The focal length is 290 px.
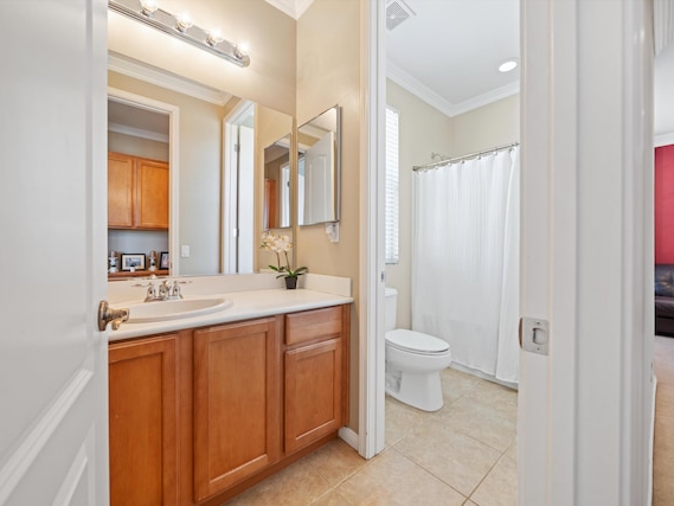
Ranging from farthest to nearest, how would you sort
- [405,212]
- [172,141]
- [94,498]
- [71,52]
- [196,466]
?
[405,212], [172,141], [196,466], [94,498], [71,52]

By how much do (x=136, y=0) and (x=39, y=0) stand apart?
152 cm

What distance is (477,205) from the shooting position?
2.55 meters

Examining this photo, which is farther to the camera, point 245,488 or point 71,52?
point 245,488

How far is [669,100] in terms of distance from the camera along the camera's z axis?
10.0 feet

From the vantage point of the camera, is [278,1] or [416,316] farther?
[416,316]

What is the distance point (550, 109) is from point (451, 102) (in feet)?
9.76

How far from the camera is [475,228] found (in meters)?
2.57

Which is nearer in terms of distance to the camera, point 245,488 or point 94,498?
point 94,498

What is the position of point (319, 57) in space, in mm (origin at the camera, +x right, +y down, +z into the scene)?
(-116, -1267, 1873)

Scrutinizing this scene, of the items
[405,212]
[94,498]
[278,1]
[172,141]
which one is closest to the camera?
[94,498]

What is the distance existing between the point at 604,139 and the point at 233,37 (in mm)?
2031

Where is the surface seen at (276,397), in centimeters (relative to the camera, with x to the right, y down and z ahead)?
(-28, 68, 136)

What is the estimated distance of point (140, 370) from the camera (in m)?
1.00

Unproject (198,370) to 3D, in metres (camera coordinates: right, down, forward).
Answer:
(-0.54, 0.46, 1.12)

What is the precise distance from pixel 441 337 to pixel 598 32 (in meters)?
2.62

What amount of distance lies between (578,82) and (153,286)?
1714 mm

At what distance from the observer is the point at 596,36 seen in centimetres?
51

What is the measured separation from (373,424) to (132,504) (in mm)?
1066

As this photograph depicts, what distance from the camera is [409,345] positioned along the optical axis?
6.82 ft

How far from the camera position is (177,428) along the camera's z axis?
3.55 ft

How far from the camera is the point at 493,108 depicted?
114 inches

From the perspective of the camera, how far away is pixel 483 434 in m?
1.74
